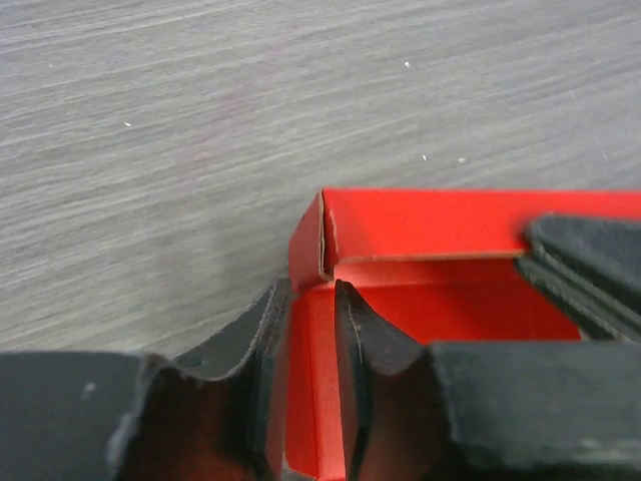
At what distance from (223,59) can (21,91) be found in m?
0.098

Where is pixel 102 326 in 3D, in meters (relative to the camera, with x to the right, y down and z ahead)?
(-0.096, 0.037, 0.171)

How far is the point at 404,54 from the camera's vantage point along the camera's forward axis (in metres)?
0.224

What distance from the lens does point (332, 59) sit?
216 millimetres

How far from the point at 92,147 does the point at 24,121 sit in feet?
0.111

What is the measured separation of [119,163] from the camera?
7.38 inches

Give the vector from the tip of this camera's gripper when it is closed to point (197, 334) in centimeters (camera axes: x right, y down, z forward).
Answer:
(-5.2, 2.3, 2.7)

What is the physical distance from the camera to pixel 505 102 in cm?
22.7

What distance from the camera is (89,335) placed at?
17.0 cm

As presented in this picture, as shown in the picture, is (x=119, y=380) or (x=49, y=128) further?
(x=49, y=128)

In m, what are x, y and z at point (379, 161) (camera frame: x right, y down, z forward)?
(0.030, -0.042, 0.207)

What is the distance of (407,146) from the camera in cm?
21.1

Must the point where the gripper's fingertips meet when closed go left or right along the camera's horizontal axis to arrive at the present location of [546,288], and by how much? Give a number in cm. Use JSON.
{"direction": "right", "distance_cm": 6.8}

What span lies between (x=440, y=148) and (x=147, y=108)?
154 mm

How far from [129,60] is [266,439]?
19.9 cm

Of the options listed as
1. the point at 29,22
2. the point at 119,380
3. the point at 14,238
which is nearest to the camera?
the point at 119,380

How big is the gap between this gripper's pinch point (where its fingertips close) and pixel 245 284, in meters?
0.047

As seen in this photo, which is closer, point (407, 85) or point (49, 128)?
point (49, 128)

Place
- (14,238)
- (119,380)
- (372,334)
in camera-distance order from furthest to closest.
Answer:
(14,238) > (372,334) > (119,380)

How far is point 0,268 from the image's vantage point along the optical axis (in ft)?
0.559

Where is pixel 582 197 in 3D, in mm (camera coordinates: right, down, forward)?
(88, -15, 131)

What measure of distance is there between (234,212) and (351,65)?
4.16 inches

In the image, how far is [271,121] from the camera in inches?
8.01

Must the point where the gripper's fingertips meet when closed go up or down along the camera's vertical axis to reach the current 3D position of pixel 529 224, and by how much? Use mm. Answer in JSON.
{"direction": "up", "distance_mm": 23}

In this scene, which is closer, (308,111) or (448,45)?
(308,111)

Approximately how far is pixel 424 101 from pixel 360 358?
17.8cm

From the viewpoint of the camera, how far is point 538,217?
11.1 centimetres
